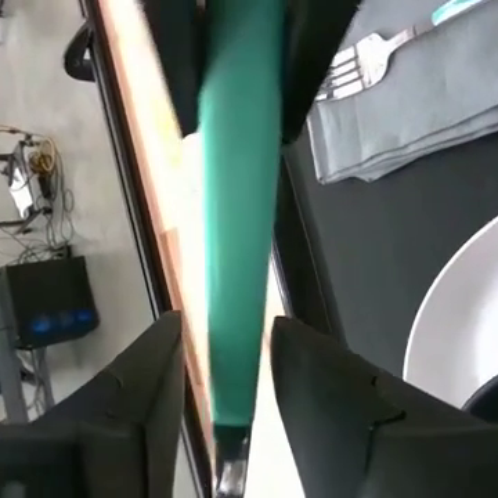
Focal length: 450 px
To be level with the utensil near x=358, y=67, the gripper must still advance 205 mm.
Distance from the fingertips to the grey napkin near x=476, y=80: 208 mm.
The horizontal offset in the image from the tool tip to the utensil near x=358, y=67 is 97 mm right.
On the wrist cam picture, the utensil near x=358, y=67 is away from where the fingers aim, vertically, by 70 mm up.
